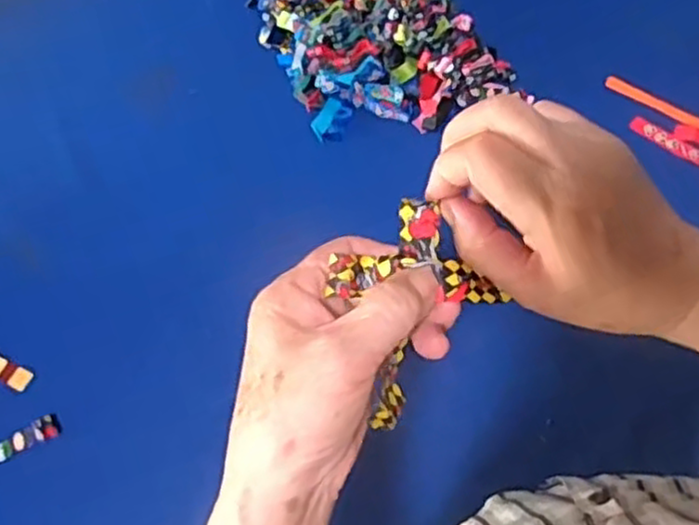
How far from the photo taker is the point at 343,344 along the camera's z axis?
0.31 meters

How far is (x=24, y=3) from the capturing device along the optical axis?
40.57 inches

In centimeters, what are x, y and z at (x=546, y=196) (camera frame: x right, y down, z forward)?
(8.6, -2.9, 31.0)

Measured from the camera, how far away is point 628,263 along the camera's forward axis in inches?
12.38

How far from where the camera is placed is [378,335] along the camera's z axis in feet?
1.04

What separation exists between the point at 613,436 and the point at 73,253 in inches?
25.17

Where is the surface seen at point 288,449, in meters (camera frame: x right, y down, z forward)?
(-0.024, 0.076, 0.315)

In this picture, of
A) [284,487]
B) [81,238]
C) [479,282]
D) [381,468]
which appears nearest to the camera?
[284,487]

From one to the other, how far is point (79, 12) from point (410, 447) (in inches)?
28.58

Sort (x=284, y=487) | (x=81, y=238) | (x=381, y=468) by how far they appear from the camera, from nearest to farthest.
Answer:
(x=284, y=487) → (x=381, y=468) → (x=81, y=238)

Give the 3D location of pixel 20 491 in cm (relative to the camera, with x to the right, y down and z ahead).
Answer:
(-32.2, 22.4, 78.9)

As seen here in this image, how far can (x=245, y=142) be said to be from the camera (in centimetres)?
91.6

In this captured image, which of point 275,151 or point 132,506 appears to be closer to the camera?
point 132,506

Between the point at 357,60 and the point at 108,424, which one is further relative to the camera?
the point at 357,60

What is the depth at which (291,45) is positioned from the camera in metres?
0.95

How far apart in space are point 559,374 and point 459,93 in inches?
14.19

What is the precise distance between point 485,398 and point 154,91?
57.0 cm

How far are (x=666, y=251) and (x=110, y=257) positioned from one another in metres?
0.69

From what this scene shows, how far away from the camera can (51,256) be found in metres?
0.89

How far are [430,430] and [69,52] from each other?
68.0 centimetres

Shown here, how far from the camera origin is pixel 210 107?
94.7 cm

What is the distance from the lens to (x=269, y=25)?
0.97 meters

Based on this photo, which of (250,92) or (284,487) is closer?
(284,487)
